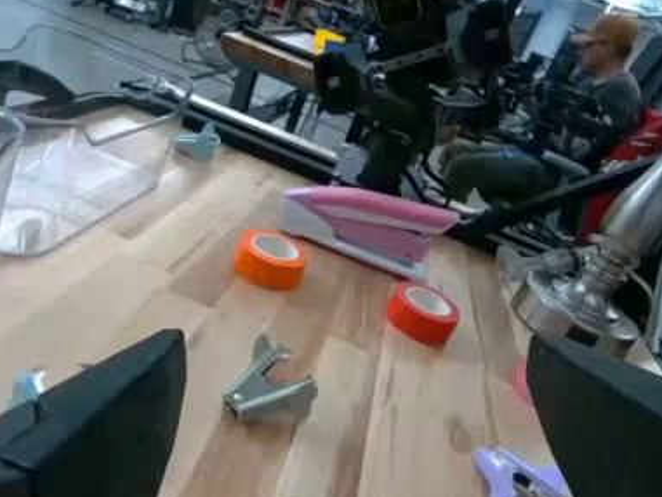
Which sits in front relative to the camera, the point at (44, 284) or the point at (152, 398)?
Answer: Closer: the point at (152, 398)
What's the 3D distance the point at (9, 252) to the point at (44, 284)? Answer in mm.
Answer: It's about 40 millimeters.
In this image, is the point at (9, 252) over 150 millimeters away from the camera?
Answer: Yes.
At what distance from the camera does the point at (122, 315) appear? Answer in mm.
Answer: The depth is 371 millimeters.
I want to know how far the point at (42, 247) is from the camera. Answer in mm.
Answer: Somewhere near 405 millimeters.
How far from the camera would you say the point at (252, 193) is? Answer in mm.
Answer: About 643 millimeters.
